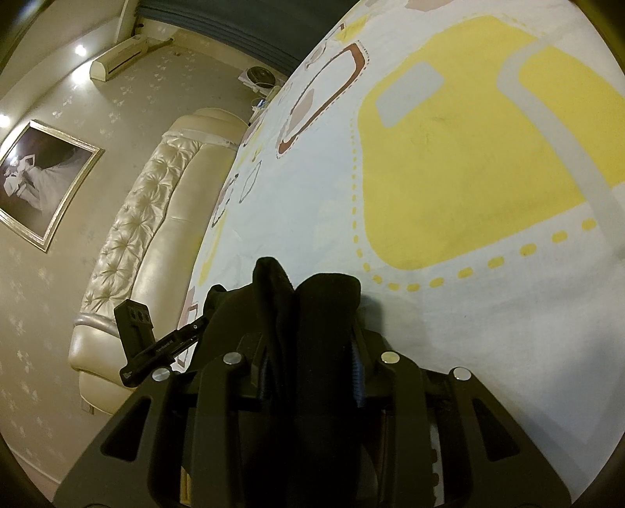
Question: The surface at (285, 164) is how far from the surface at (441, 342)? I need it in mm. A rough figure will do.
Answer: 327

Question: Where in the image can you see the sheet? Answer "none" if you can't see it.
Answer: (468, 176)

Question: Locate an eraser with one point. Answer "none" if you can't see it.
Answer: none

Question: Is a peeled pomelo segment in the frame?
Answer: No.

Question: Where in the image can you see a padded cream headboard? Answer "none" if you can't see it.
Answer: (156, 234)

